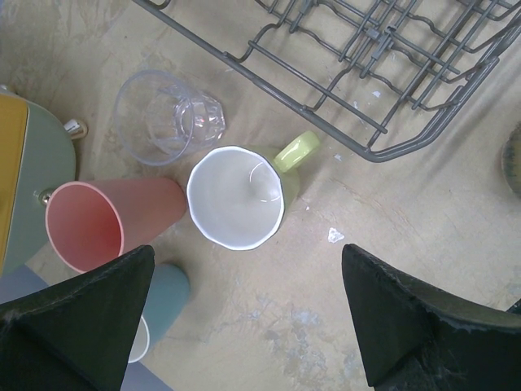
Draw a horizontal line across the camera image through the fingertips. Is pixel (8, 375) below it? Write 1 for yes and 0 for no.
1
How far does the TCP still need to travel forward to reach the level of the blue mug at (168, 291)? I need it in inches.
3.4 in
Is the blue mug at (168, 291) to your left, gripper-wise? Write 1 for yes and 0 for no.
1
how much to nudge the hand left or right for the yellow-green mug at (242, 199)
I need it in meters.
left 0.014 m
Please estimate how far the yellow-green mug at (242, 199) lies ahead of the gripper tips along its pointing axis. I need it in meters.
0.143 m
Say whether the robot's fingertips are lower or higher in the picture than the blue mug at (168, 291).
higher
